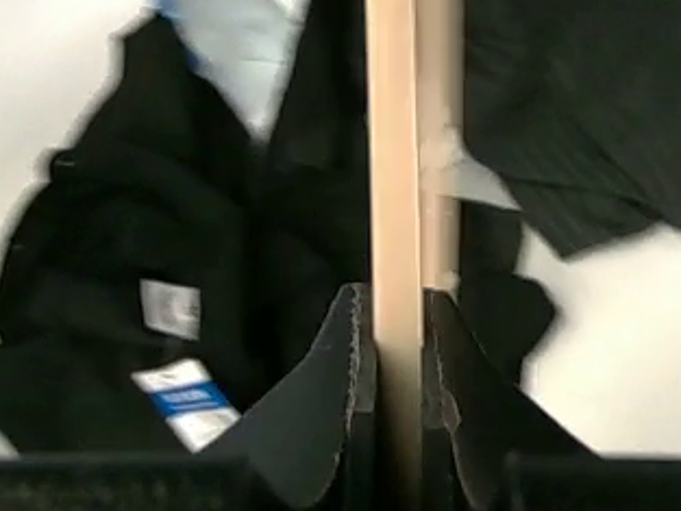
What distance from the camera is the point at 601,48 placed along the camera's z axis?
59.2 cm

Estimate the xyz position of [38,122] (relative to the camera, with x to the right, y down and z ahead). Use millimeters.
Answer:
(-250, -111, 719)

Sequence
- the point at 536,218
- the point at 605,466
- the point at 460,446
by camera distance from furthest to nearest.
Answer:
the point at 536,218 → the point at 460,446 → the point at 605,466

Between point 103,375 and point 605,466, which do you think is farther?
point 103,375

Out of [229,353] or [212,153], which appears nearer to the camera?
[229,353]

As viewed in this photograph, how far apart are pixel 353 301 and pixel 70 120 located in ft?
2.080

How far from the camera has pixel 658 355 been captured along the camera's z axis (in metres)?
0.555

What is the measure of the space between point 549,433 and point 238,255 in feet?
1.471

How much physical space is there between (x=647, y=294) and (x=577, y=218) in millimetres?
70

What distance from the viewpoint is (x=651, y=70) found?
591 millimetres

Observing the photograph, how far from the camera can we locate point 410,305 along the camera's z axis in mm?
114

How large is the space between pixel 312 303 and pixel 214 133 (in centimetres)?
15.1

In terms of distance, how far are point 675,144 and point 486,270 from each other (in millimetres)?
163

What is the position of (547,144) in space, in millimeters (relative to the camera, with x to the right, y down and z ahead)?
(148, -79, 597)

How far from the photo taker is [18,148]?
2.335 ft

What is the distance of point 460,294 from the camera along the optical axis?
1.862 feet

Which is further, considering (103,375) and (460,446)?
(103,375)

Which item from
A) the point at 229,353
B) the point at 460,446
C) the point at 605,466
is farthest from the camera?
the point at 229,353

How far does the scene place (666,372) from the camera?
549mm

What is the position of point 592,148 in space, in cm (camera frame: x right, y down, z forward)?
(18.0, -7.6, 59.2)

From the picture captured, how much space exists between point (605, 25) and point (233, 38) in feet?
0.891

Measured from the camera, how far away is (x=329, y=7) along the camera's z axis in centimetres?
44.3

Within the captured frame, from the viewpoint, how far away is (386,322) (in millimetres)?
114
